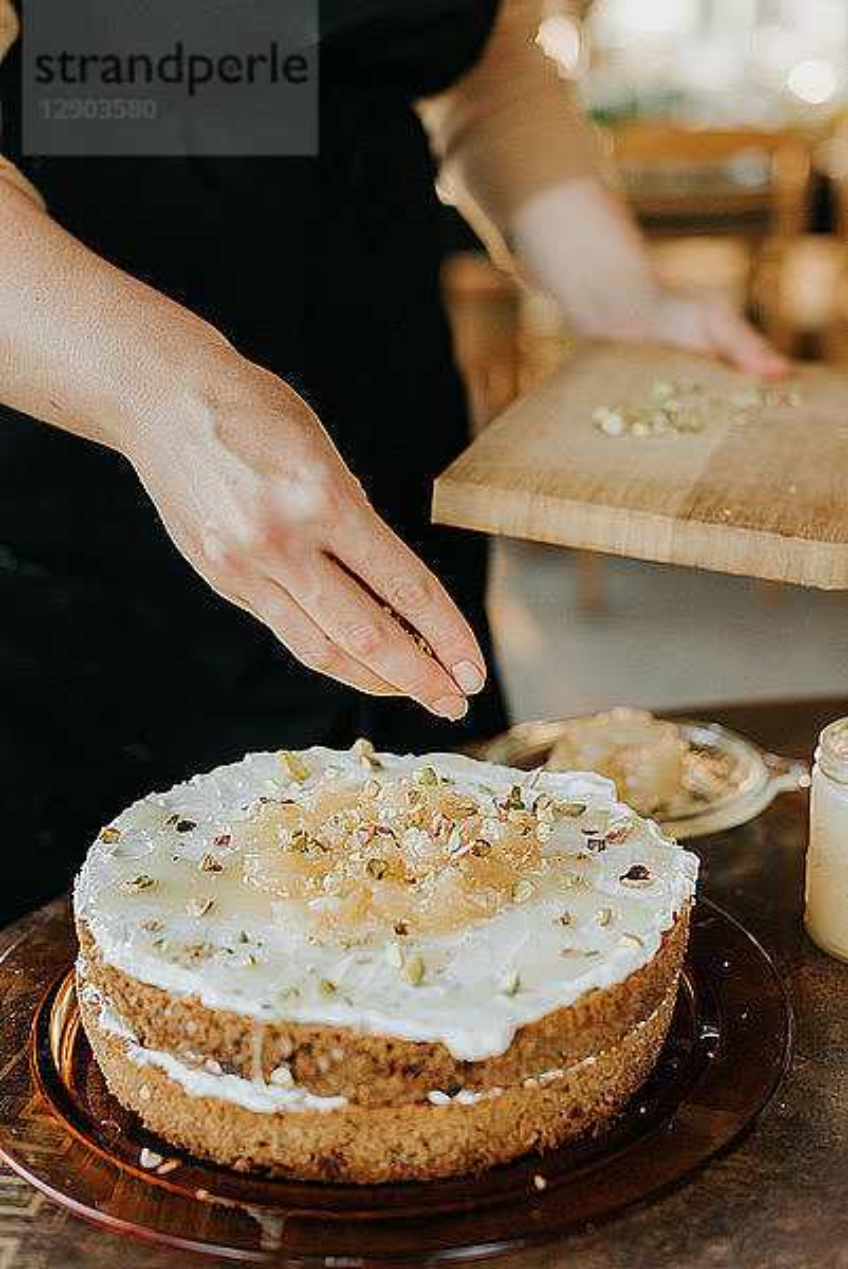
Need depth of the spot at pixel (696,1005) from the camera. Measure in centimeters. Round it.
91 cm
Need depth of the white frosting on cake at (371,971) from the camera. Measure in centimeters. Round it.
82 cm
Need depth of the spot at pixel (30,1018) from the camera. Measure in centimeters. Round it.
91 cm
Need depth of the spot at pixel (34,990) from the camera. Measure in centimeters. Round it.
93 cm
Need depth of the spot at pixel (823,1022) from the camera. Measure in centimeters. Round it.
92 cm
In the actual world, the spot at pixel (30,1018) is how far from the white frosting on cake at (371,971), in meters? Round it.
0.17 m
